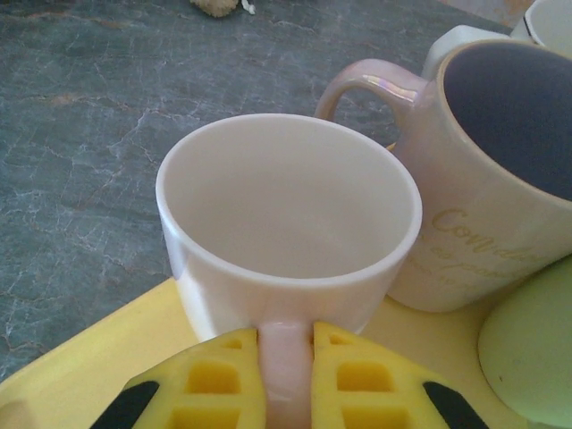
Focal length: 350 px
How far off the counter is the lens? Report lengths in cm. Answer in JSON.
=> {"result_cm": 19.6}
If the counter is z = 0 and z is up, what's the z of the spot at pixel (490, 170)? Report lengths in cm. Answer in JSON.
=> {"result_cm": 11.7}
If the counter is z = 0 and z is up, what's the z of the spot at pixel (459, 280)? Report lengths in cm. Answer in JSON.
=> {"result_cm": 5.7}
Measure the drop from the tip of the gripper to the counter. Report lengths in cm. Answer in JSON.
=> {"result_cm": 9.8}
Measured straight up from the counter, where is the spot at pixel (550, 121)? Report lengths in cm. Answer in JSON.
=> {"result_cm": 10.2}
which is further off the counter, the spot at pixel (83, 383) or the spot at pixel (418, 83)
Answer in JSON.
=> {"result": "spot at pixel (418, 83)"}
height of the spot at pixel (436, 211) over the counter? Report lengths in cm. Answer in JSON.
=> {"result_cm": 8.8}
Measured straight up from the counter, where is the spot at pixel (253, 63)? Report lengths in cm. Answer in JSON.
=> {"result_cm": 0.0}
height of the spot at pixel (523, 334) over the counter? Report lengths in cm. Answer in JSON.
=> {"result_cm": 4.9}
